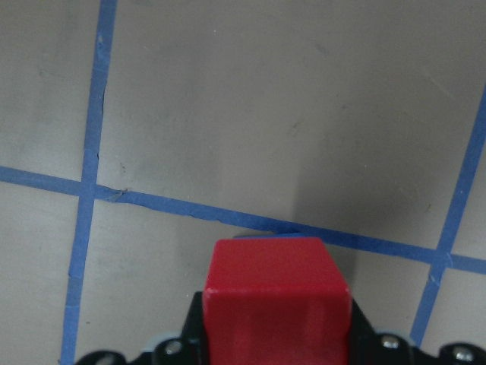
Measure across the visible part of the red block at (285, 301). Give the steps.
True size: about 5.0 cm
Edge pixels: (203, 301), (351, 301)
Apparent size = 351 - 203 = 148 px
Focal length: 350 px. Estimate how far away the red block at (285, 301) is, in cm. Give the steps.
Depth = focal length * true size / apparent size = 350 * 5.0 / 148 = 11.8 cm
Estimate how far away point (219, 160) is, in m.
0.225
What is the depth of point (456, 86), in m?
0.214
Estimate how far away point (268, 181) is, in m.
0.227
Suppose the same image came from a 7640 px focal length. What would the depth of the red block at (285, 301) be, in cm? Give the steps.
Depth = focal length * true size / apparent size = 7640 * 5.0 / 148 = 258.1 cm
